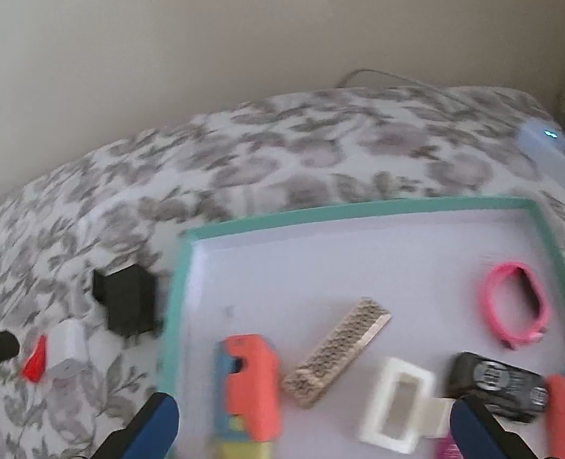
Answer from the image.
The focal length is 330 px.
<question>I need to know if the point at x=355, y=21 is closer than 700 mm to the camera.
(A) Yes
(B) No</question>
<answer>A</answer>
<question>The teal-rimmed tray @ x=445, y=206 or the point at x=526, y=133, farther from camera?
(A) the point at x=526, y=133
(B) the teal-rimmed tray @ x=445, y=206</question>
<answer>A</answer>
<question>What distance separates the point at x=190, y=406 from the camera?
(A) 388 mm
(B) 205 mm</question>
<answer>B</answer>
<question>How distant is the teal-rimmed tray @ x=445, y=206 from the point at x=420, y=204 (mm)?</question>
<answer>21 mm</answer>
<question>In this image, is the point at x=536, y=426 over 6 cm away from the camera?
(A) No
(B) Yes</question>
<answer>B</answer>
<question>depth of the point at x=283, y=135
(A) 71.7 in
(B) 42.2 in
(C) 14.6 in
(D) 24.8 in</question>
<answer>C</answer>
